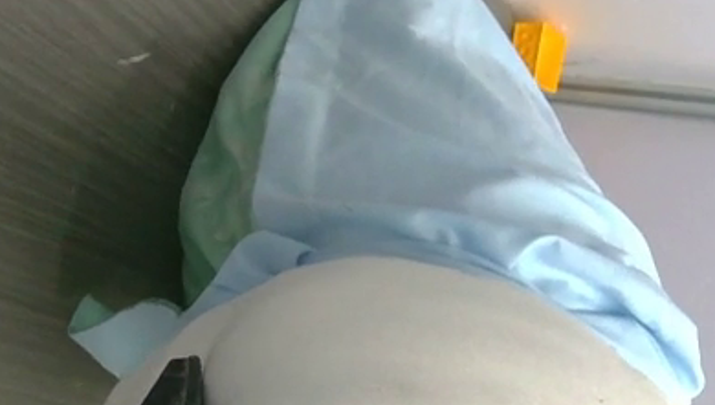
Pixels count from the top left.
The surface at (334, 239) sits 41.7 centimeters from the camera.
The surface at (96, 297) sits 43.0 centimeters from the camera.
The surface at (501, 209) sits 42.1 centimeters from the camera.
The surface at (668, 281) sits 96.8 centimeters from the camera.
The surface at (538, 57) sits 94.2 centimeters from the camera.
